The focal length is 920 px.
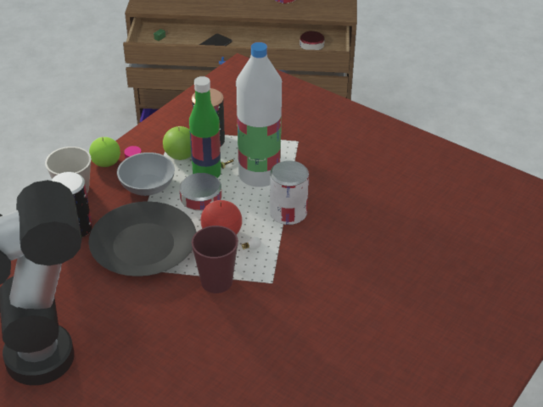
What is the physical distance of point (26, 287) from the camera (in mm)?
1417

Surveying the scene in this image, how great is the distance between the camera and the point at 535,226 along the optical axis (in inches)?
71.86

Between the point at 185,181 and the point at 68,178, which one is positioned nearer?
the point at 68,178

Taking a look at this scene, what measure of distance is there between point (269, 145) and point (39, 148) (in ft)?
5.927

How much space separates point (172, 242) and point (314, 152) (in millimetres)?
403

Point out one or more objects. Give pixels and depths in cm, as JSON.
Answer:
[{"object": "bowl", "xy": [146, 173], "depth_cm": 192.9}, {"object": "plate", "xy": [142, 238], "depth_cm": 178.6}]

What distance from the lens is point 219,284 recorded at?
1667 mm

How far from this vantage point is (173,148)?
6.328 feet

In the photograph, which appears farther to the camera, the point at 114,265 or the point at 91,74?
the point at 91,74

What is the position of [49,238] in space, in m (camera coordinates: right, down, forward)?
(-0.322, 0.051, 1.339)

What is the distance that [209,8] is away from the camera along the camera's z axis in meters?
3.216

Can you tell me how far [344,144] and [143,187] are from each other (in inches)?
17.62

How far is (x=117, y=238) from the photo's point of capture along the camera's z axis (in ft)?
5.859

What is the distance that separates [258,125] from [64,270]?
18.24 inches

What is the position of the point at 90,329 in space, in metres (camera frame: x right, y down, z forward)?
(-0.318, 0.221, 1.622)

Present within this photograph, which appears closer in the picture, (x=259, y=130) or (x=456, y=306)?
(x=456, y=306)

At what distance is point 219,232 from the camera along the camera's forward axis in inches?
65.94

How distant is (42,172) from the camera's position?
332.8cm
